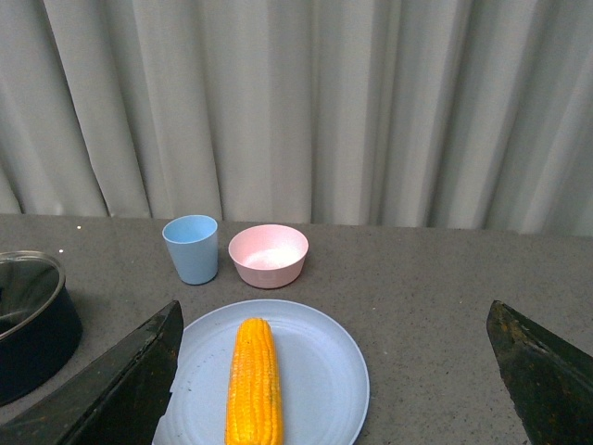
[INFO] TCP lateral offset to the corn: left by 5 centimeters
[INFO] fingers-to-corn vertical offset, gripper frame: down by 23 centimeters
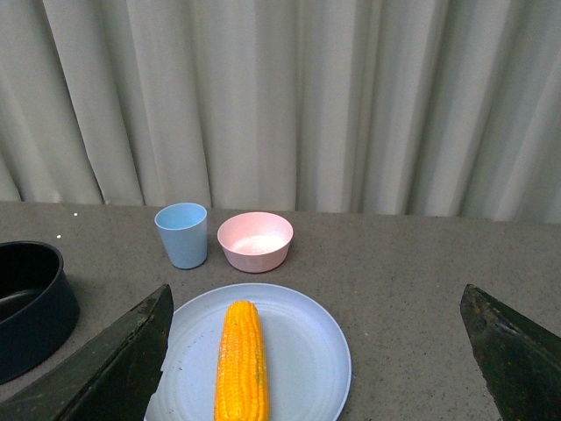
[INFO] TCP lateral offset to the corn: left by 4 centimeters
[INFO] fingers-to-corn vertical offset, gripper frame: down by 23 centimeters
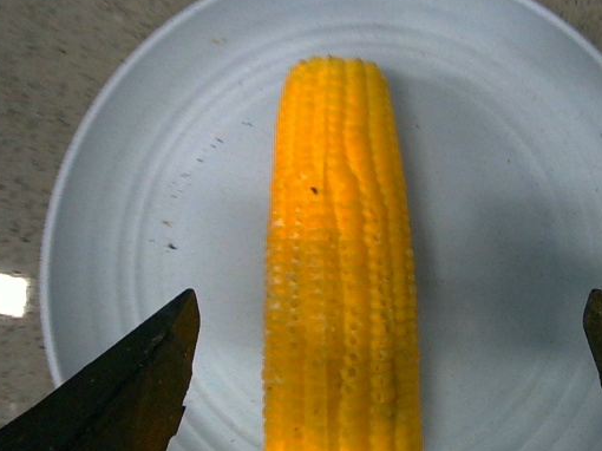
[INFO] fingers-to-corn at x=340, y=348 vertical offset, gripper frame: down by 3 centimeters
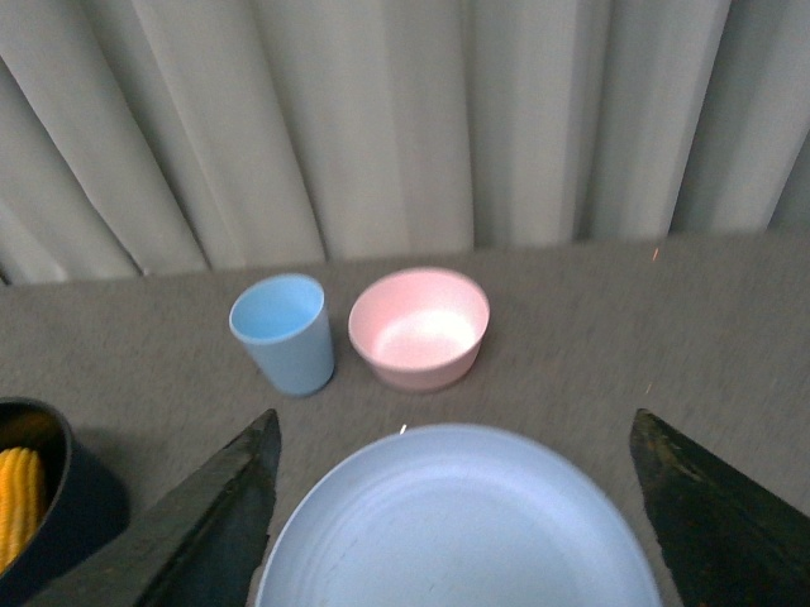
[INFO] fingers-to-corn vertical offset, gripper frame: down by 22 centimeters
